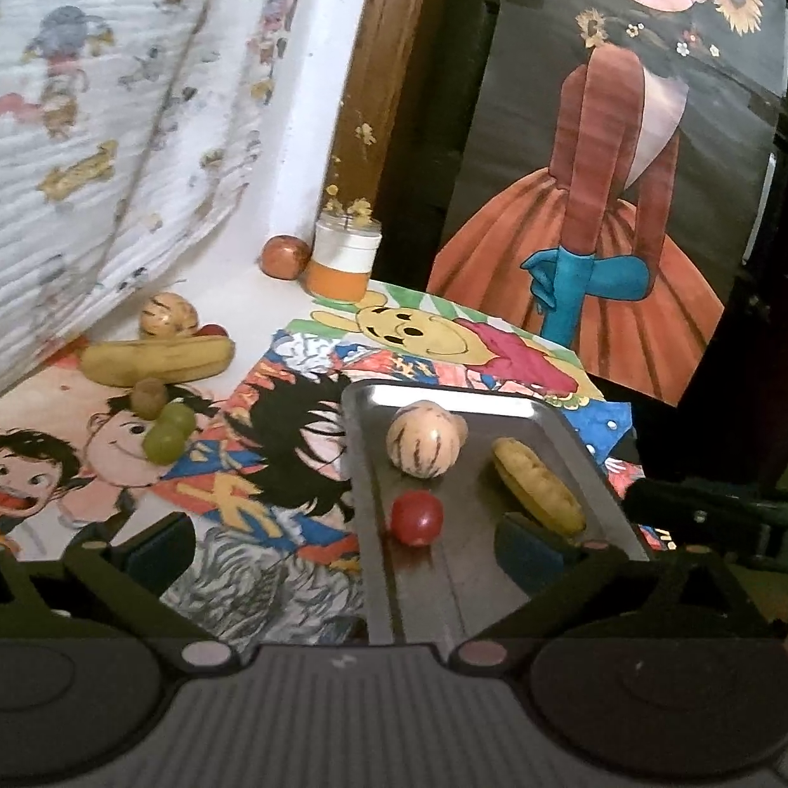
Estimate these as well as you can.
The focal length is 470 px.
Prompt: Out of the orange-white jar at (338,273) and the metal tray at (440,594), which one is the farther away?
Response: The more distant is the orange-white jar.

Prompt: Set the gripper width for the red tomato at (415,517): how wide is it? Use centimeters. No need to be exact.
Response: Close to 3 cm.

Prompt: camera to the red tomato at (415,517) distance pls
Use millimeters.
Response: The red tomato at (415,517) sits about 252 mm away.

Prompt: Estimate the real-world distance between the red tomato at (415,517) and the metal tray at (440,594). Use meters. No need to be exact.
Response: Best guess: 0.05 m.

